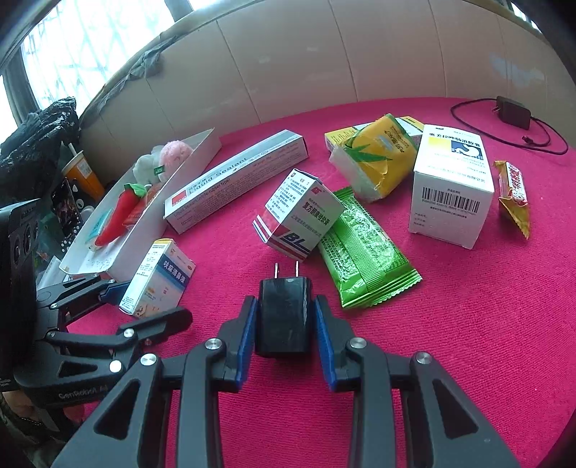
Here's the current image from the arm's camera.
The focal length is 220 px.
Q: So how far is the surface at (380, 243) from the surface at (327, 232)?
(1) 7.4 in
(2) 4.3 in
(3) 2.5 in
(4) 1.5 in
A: (4)
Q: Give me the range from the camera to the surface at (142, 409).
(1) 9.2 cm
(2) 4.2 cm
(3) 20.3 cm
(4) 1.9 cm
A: (2)
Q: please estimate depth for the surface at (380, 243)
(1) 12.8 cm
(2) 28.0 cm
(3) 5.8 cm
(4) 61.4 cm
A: (1)
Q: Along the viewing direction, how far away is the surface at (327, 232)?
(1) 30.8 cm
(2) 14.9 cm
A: (2)
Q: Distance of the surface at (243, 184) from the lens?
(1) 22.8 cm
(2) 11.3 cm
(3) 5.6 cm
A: (1)
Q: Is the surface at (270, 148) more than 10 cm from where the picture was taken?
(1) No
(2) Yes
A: (2)
